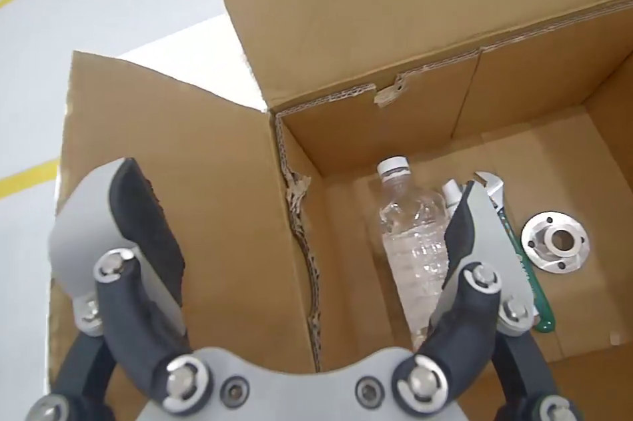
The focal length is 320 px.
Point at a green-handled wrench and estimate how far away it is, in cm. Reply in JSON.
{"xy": [497, 186], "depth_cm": 31.5}
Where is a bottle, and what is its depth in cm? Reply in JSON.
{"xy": [414, 220], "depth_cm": 28.4}
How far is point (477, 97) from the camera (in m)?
0.264
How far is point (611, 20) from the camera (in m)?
0.199
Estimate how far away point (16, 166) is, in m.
1.392
